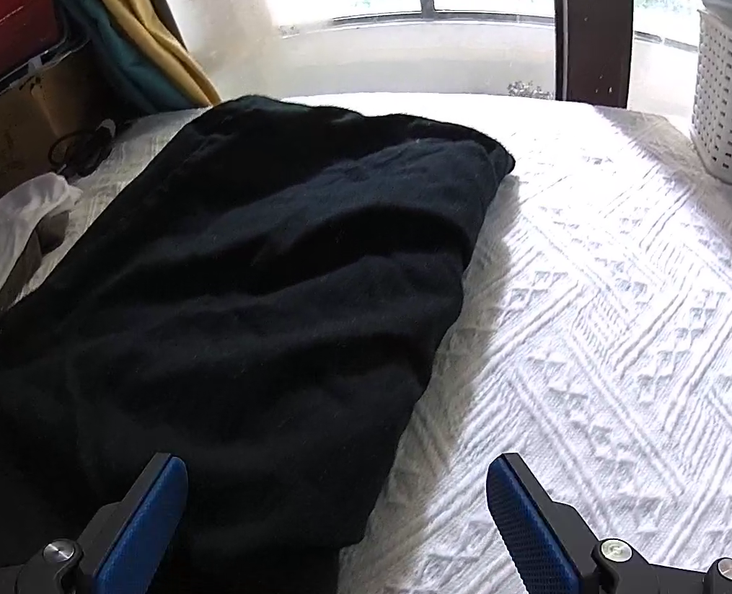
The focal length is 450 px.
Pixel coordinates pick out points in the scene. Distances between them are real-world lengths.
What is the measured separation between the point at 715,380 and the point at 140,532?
209 mm

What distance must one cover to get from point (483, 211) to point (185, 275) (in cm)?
14.1

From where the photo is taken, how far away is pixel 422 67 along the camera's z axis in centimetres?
159.6

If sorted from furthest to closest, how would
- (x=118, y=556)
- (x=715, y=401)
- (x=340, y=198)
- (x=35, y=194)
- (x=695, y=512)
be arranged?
(x=35, y=194), (x=340, y=198), (x=715, y=401), (x=695, y=512), (x=118, y=556)

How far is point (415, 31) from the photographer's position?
154.2cm

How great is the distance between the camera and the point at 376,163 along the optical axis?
0.771 feet

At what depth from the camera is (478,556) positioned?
0.402 ft

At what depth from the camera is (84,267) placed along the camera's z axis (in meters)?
0.193

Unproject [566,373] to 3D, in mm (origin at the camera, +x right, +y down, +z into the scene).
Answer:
(81, 29, 163)

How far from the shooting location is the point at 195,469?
0.115m

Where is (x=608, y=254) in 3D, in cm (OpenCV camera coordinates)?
(12.4, -2.5, 20.4)

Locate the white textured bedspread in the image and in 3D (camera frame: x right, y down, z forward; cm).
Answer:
(666,352), at (13.0, 2.0, 15.8)

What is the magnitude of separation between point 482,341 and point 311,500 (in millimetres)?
101

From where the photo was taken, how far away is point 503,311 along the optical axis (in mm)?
190

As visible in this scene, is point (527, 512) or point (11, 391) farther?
point (11, 391)

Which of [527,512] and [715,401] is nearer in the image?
[527,512]

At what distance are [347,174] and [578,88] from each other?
287mm

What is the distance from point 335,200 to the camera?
20.0cm
